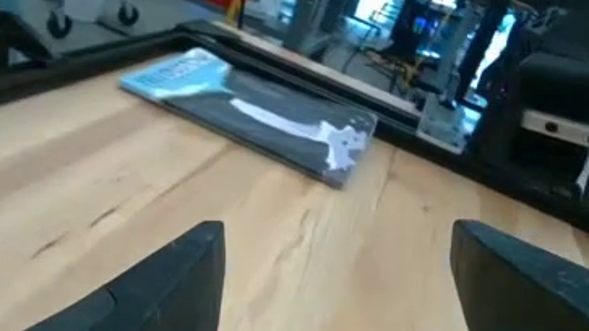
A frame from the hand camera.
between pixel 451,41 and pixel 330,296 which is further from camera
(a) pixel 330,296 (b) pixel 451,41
b
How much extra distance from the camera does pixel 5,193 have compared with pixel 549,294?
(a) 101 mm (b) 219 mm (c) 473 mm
b
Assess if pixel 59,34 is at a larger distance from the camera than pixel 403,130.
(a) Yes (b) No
a
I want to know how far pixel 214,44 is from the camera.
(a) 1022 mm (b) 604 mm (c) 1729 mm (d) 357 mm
b
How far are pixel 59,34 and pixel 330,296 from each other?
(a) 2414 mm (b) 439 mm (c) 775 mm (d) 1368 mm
a
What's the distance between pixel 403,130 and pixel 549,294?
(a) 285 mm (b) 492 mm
b
